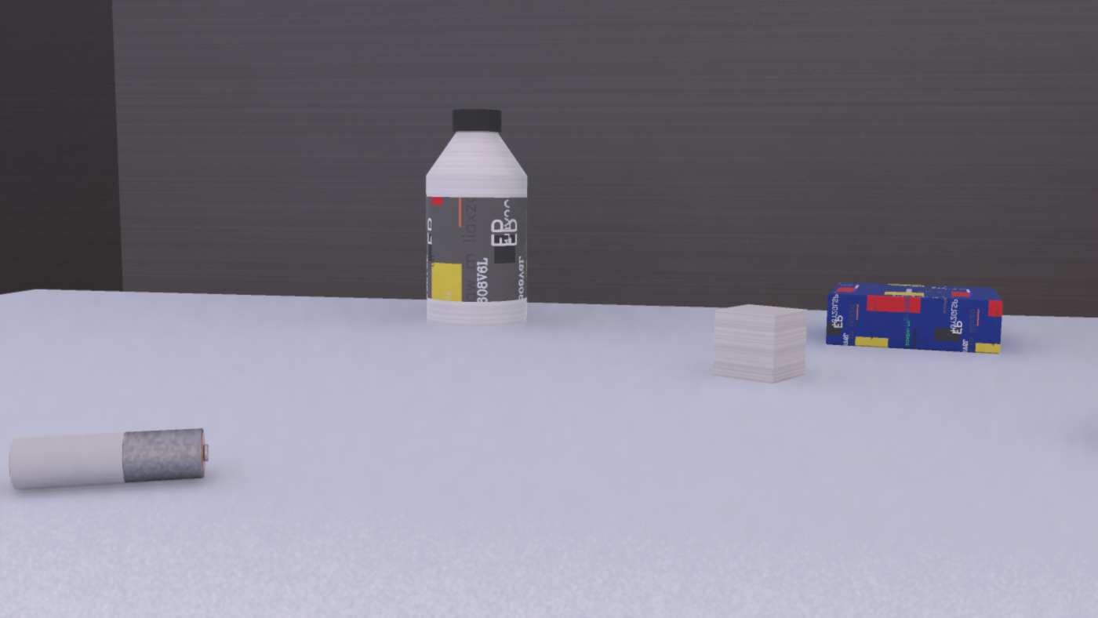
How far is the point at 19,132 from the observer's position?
1562mm

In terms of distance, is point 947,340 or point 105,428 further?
point 947,340

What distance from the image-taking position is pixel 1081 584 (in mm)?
232

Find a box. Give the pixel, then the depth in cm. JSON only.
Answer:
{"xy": [914, 317], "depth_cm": 56.2}

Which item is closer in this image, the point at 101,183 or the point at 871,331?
the point at 871,331

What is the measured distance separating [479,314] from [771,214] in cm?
33.5

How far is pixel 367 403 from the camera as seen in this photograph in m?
0.415

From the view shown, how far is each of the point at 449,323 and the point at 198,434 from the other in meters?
0.339

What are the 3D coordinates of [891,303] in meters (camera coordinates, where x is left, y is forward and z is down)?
(-0.181, 0.565, -0.003)

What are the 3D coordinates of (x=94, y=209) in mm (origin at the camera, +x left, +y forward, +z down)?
(660, 1556, -144)

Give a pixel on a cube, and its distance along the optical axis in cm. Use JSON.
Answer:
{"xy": [760, 343], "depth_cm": 46.5}

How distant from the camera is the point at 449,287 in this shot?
63.9cm

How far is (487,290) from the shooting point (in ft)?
2.088

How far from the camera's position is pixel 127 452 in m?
0.298

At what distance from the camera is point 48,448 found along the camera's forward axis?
0.293 meters

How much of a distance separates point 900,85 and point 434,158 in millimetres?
385

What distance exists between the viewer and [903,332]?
1.854 feet

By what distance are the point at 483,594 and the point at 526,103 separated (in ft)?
2.336

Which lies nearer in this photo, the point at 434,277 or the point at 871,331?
the point at 871,331
